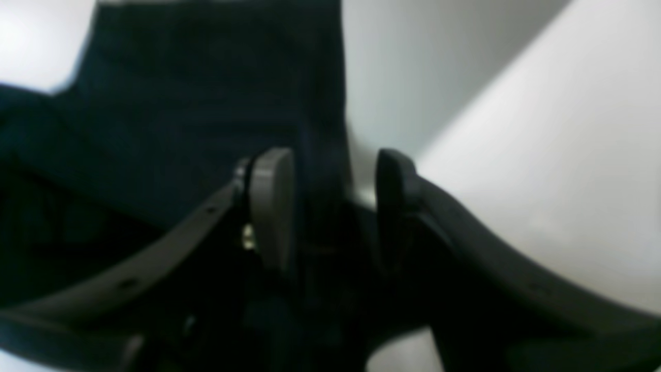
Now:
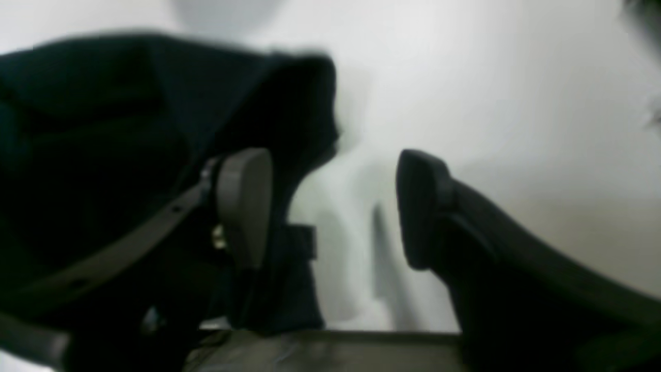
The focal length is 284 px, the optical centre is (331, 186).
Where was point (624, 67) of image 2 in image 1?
out of view
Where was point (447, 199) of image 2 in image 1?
on the gripper
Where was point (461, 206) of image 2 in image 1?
on the gripper
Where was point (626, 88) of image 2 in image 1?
out of view
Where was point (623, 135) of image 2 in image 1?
out of view
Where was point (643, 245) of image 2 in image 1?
out of view
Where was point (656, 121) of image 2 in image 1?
out of view
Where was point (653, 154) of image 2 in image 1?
out of view
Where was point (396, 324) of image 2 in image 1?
out of view
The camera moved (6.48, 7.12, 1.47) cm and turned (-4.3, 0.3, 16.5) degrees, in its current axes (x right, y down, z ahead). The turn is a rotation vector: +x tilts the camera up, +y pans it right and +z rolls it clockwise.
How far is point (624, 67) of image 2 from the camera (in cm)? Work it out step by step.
In image 1: out of view, so can't triangulate
Depth ≈ 14.1 cm
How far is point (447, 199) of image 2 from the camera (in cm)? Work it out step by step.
In image 1: it moves with the camera, so can't triangulate
Depth ≈ 7.7 cm
